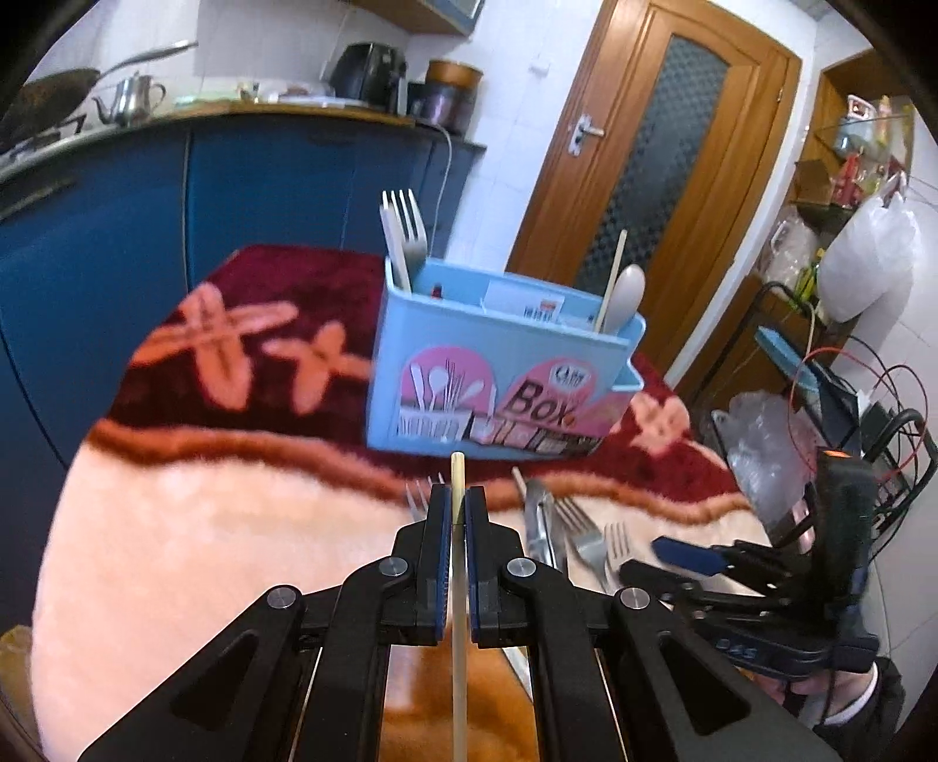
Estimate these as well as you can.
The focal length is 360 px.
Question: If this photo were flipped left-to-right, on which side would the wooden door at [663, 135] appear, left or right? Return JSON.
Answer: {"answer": "left"}

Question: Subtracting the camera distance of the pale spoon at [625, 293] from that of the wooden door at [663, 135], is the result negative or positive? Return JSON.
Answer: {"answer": "positive"}

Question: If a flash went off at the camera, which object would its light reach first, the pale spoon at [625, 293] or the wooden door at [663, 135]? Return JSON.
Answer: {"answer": "the pale spoon"}

